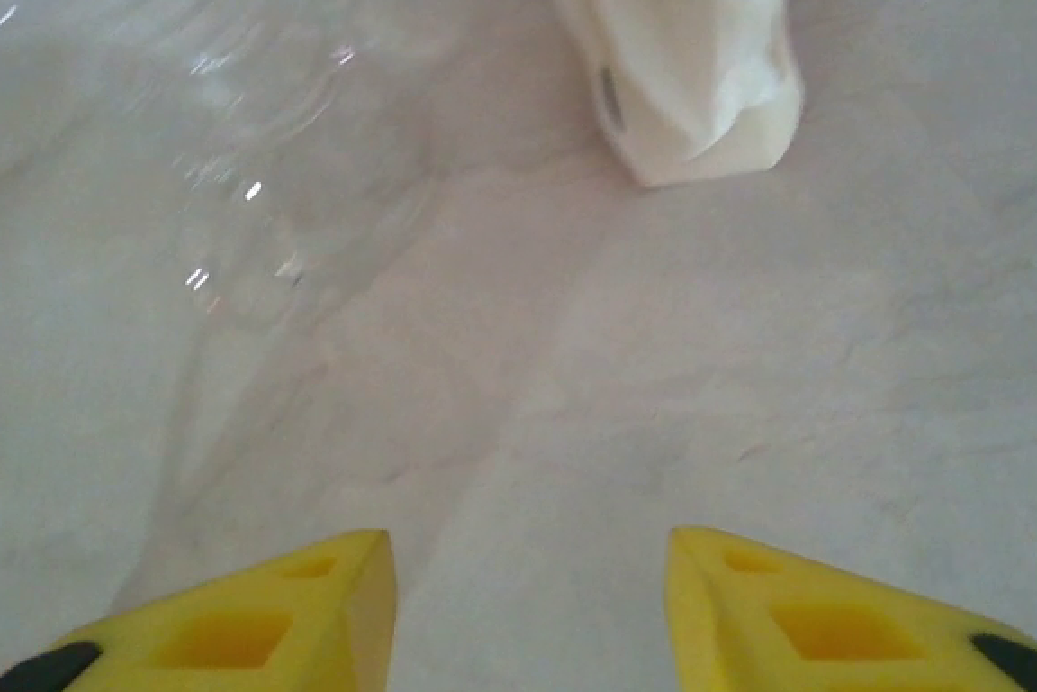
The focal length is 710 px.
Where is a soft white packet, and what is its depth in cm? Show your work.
Position in the image: (677, 17)
Endpoints: (567, 30), (787, 0)
Span in pixels = sqrt((787 - 567)**2 + (30 - 0)**2) = 222 px
True span ~ 7.0 cm
Distance from the camera = focal length * true span / span in pixels = 710 * 7.0 / 222 = 22.4 cm
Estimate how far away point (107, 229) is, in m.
0.33
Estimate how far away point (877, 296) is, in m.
0.27
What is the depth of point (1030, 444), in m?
0.25
